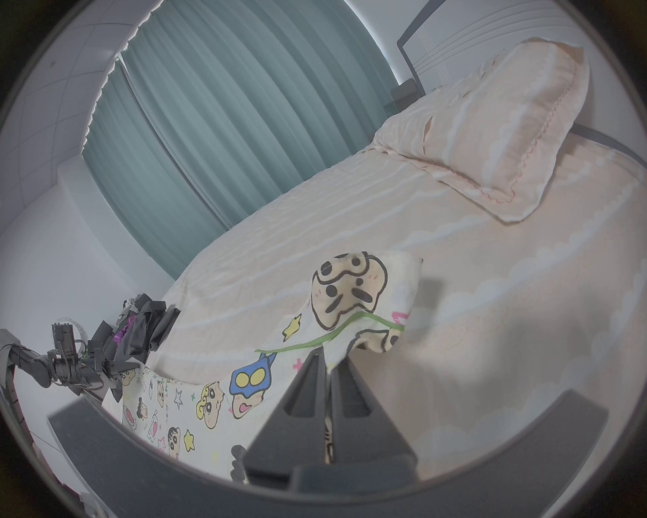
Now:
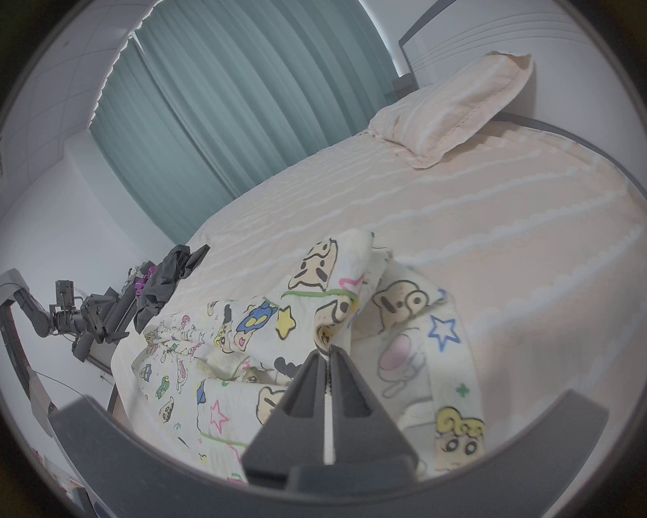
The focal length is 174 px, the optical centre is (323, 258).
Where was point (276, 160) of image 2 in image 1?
[270, 187]
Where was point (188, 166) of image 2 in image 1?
[178, 196]
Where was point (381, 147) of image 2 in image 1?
[404, 168]
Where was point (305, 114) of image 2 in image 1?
[298, 134]
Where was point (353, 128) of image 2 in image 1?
[353, 148]
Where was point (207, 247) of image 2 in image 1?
[177, 311]
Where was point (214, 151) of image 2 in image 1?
[203, 180]
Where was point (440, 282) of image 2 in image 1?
out of view
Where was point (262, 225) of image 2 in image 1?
[229, 304]
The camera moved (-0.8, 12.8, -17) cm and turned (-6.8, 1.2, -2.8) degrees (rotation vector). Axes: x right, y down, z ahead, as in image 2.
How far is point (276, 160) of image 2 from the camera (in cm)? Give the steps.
Match in image 1: (270, 187)
Lens distortion: too large to triangulate
Depth by eye: about 137.2 cm
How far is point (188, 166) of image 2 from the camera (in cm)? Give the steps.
Match in image 1: (178, 196)
Lens distortion: too large to triangulate
Depth by eye: about 140.0 cm
